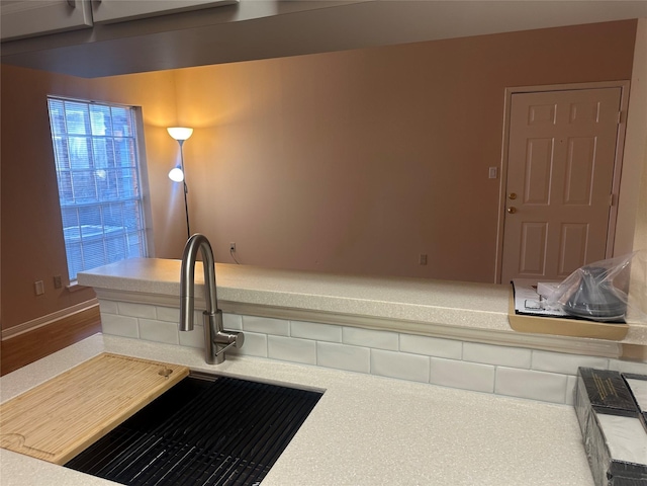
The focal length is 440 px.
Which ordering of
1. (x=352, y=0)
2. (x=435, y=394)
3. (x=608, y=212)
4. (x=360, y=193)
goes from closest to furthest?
(x=352, y=0) < (x=435, y=394) < (x=608, y=212) < (x=360, y=193)

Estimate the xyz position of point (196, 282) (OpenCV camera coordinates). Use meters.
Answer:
(-0.35, 0.11, 1.20)

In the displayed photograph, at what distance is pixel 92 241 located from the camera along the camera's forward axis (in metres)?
4.30

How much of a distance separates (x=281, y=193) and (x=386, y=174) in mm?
1221

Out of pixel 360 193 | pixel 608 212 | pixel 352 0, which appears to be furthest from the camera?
pixel 360 193

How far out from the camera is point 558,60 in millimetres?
3711

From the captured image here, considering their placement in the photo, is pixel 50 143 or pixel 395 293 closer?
pixel 395 293

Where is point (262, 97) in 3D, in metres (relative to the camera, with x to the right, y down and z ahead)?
(-0.68, -1.60, 4.82)

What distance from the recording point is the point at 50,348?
3.38 m

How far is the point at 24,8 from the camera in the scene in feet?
3.42

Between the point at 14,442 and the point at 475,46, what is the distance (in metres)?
4.20

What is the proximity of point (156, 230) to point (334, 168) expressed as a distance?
2160mm

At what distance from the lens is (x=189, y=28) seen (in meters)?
0.88

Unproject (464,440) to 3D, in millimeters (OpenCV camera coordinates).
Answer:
(261, 366, 807)

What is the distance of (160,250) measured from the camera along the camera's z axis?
5.04 m

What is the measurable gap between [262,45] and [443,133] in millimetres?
3416

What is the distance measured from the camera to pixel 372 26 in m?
0.88

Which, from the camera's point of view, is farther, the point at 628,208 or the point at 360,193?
the point at 360,193

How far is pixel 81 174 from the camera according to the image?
414 cm

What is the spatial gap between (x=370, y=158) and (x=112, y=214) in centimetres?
271

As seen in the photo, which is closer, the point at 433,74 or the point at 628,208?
the point at 628,208

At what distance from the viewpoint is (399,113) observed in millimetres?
4246

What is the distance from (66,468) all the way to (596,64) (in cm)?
437
